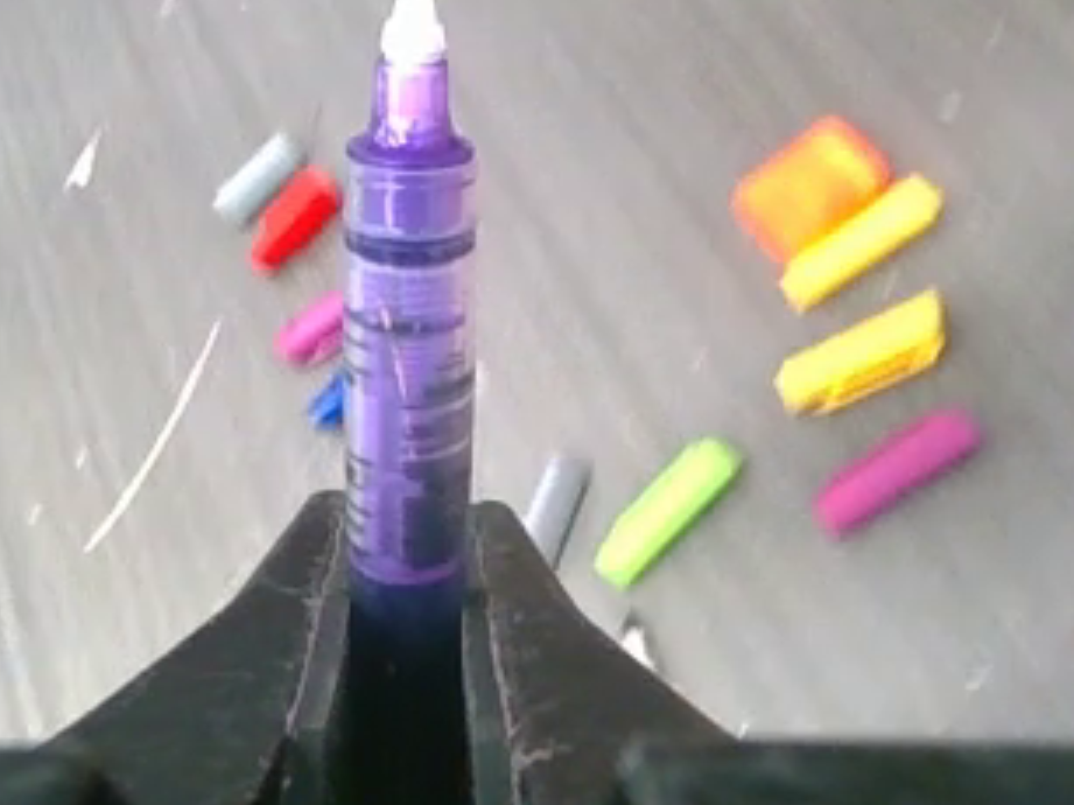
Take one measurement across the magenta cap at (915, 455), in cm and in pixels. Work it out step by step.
Real size ≈ 4.3 cm
Endpoints: (816, 518), (973, 420)
Apparent size = sqrt((973 - 816)^2 + (518 - 420)^2) = 185 px
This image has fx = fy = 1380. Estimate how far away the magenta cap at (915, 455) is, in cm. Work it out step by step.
Distance = focal length * real size / apparent size = 1380 * 4.3 / 185 = 32.1 cm
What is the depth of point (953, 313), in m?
0.345
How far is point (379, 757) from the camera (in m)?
0.108
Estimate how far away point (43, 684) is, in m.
0.410
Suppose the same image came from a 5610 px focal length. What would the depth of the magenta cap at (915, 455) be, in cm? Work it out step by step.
Distance = focal length * real size / apparent size = 5610 * 4.3 / 185 = 130.4 cm
